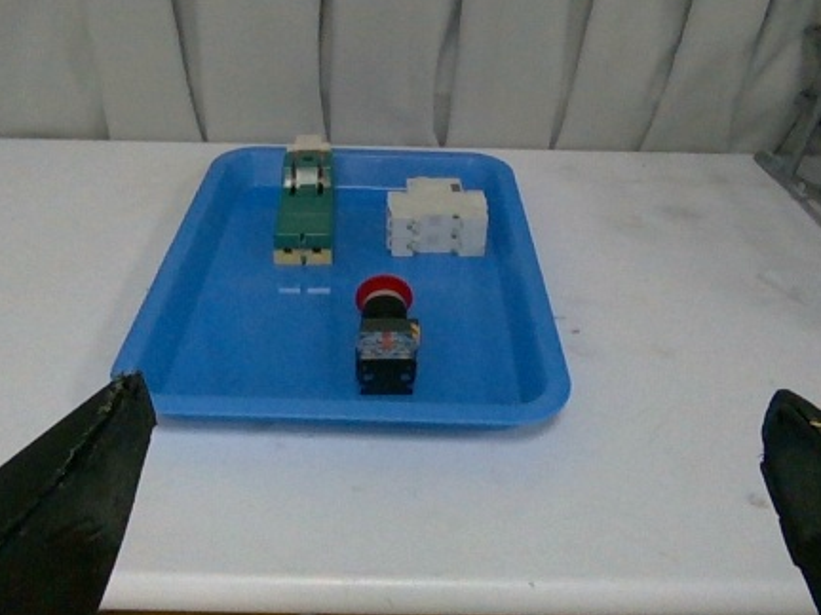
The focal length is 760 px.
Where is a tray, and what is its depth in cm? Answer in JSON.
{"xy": [238, 336], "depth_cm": 51.6}
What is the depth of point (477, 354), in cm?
50.4
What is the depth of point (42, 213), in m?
0.648
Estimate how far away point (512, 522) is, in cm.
39.1
